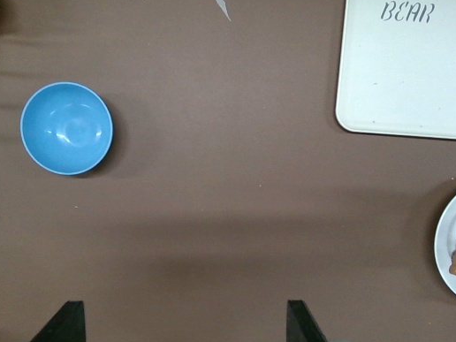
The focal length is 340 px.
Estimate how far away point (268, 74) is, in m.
0.54
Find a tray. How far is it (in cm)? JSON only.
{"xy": [414, 59], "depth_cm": 54.3}
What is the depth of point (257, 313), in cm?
57.6
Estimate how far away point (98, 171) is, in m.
0.55
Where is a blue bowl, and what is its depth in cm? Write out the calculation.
Position in the image: (67, 125)
Opposite edges: (20, 128), (112, 128)
Size in pixels = 112 − 20 = 92 px
Physical size ≈ 13.1 cm
Distance from the camera = focal length × physical size / size in pixels = 340 × 13.1 / 92 = 48.4 cm
